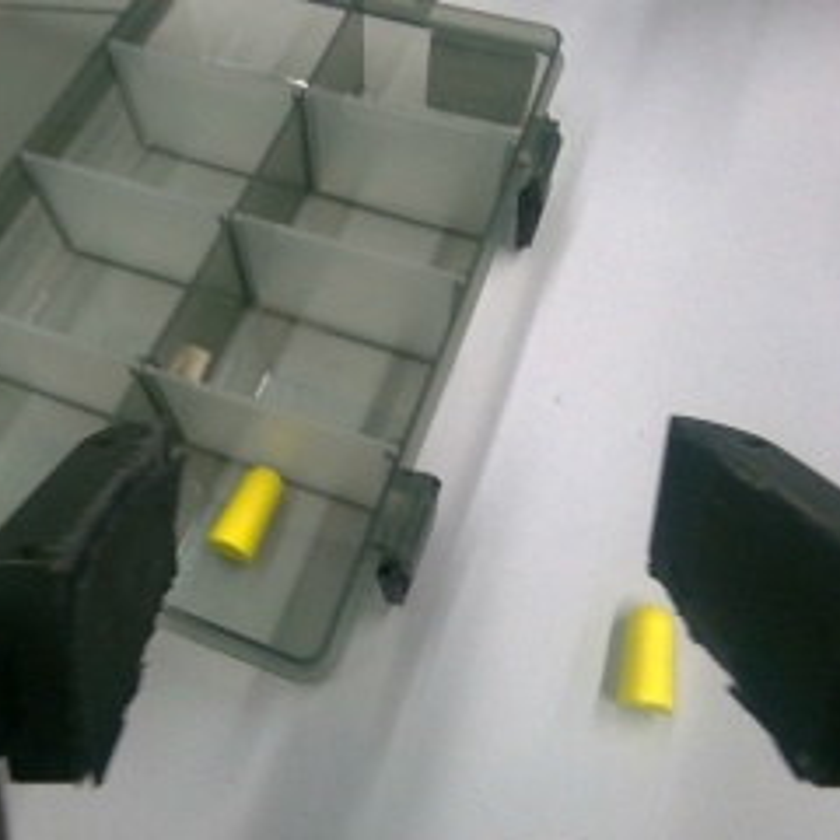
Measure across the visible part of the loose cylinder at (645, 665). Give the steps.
Actual span ~ 2.4 cm
Endpoints: (645, 607), (645, 708)
Span in pixels = 708 - 607 = 101 px
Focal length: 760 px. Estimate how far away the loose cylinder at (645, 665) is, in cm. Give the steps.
Depth = focal length * actual span / span in pixels = 760 * 2.4 / 101 = 18.1 cm
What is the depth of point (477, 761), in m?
0.180
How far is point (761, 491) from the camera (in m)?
0.081
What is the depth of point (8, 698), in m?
0.069
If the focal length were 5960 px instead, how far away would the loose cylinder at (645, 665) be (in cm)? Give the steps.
Depth = focal length * actual span / span in pixels = 5960 * 2.4 / 101 = 141.6 cm
